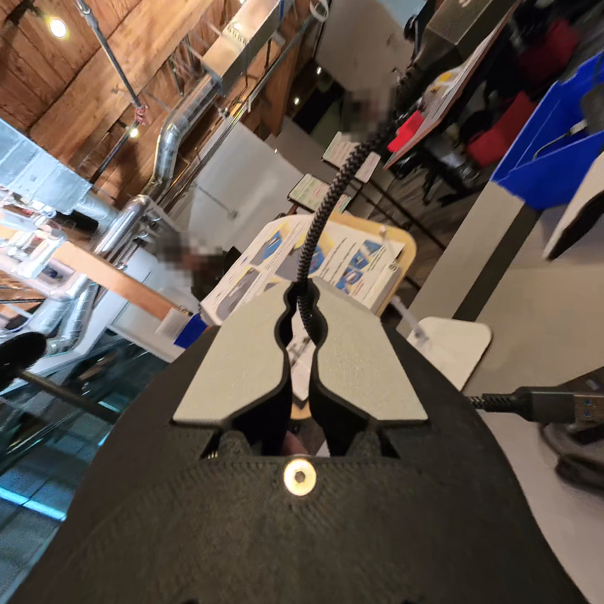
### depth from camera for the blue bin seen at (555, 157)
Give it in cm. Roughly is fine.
34 cm

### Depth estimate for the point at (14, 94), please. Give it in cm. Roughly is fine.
199 cm

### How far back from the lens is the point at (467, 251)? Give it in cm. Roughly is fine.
54 cm

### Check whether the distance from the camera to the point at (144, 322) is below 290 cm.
No

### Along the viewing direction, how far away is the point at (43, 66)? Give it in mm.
2039 mm

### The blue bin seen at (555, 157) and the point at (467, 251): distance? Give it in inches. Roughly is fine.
8 in

